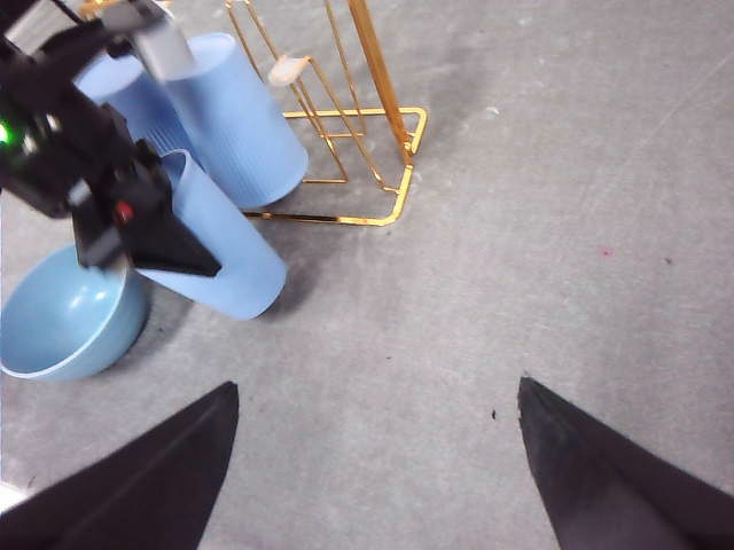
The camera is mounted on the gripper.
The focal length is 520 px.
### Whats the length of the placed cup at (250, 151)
I'd guess 11.1 cm.

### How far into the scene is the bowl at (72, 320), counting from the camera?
Somewhere near 44.9 cm.

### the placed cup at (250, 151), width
Close to 6.7 cm.

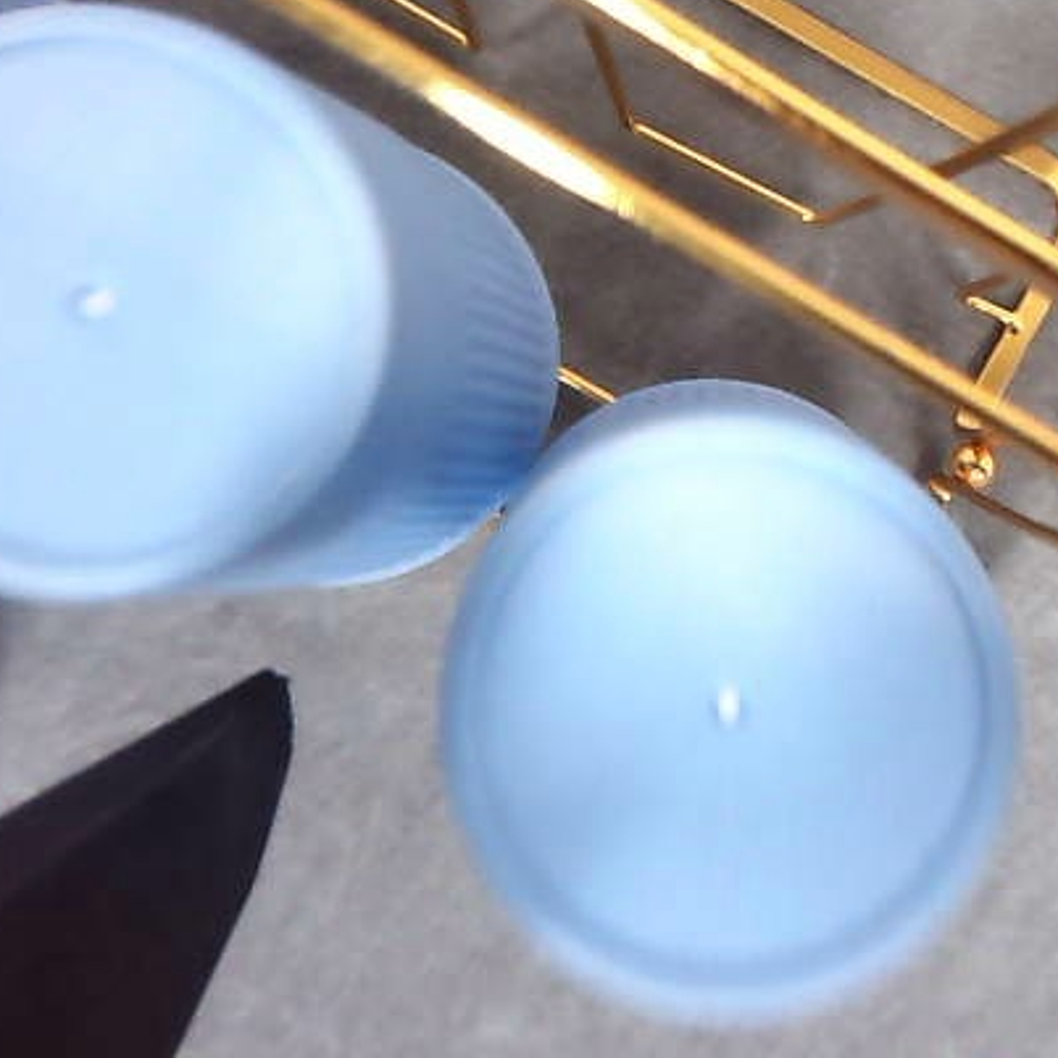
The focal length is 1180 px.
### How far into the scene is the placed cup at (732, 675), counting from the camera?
Somewhere near 11.3 cm.

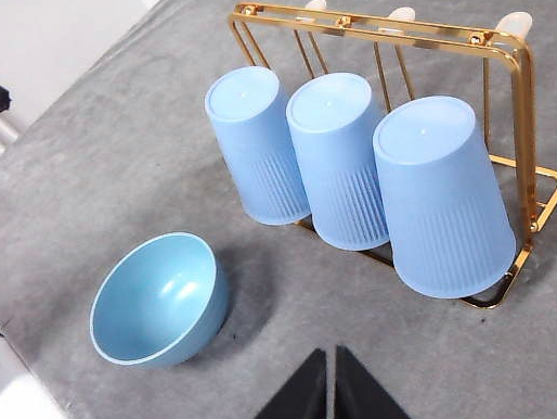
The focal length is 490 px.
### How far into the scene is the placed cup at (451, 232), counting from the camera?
Somewhere near 27.4 cm.

